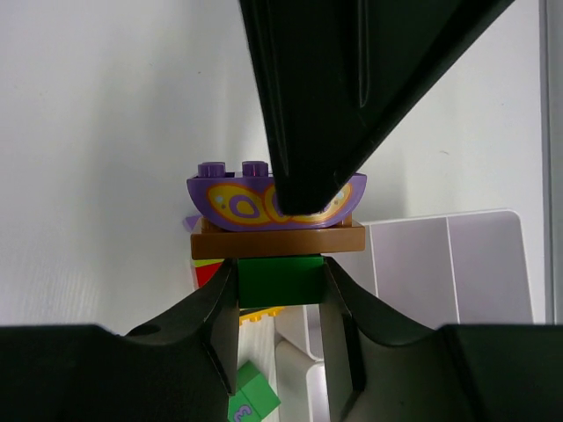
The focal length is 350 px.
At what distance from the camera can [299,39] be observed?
0.07 m

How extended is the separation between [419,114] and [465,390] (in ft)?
1.32

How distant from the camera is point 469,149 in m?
0.42

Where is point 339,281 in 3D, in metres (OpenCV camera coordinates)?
(0.017, 0.021, 0.111)

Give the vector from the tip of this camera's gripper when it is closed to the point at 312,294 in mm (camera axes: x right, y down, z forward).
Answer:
(12, 8, -21)

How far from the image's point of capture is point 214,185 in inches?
4.53

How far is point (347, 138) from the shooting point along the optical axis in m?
0.09

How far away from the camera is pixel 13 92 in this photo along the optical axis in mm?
248

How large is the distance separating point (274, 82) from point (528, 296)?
272mm

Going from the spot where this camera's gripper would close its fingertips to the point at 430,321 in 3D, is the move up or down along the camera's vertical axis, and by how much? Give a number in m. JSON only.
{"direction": "down", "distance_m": 0.064}

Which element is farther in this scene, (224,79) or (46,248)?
(224,79)

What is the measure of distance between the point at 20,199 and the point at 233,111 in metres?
0.18

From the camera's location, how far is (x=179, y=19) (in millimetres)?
298

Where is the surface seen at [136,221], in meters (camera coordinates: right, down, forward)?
(-0.119, 0.005, 0.271)

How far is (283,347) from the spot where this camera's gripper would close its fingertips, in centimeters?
16.9

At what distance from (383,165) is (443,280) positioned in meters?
0.14

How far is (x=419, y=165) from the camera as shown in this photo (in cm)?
38.5

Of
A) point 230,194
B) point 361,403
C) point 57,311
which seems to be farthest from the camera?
point 57,311

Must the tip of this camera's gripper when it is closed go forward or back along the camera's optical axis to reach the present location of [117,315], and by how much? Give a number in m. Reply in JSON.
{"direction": "forward", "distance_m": 0.111}

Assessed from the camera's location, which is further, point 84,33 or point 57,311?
point 84,33

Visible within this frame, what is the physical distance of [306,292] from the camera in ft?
0.42

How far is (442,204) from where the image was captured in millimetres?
392

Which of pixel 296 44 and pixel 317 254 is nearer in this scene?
pixel 296 44

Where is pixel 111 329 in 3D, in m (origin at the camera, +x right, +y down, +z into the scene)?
(-0.133, 0.086, 0.258)

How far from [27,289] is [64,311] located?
0.03 metres

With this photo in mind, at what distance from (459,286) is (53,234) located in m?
0.33

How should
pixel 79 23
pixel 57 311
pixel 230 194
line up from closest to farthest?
pixel 230 194
pixel 57 311
pixel 79 23
